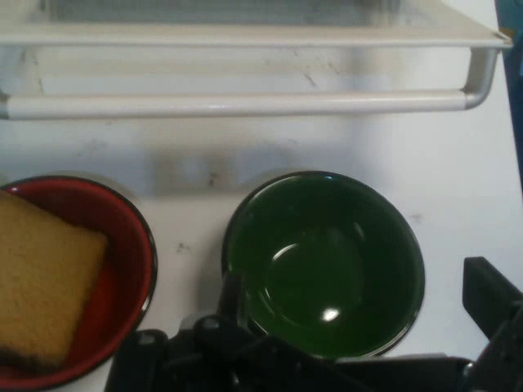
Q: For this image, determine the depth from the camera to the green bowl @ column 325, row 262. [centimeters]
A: Roughly 42.5 cm.
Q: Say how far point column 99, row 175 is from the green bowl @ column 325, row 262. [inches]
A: Just about 8.5 in.
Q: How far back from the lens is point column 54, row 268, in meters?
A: 0.351 m.
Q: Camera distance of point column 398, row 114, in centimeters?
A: 52.1 cm or so.
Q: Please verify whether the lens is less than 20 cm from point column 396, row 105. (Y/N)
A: N
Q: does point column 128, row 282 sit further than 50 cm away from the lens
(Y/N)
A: N
